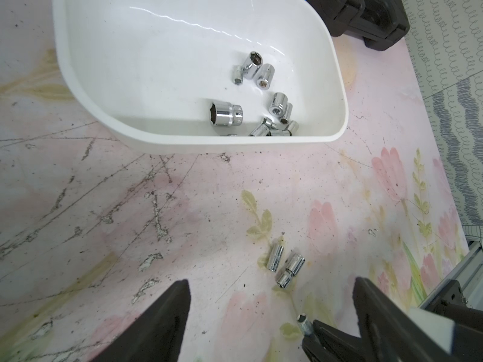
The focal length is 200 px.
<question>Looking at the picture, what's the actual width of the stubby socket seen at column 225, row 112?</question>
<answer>Maybe 2.4 centimetres.</answer>
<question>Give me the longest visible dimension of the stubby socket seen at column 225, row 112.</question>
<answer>Roughly 3.4 centimetres at its longest.</answer>
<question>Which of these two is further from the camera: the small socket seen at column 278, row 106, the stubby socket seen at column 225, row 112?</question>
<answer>The small socket is farther.</answer>
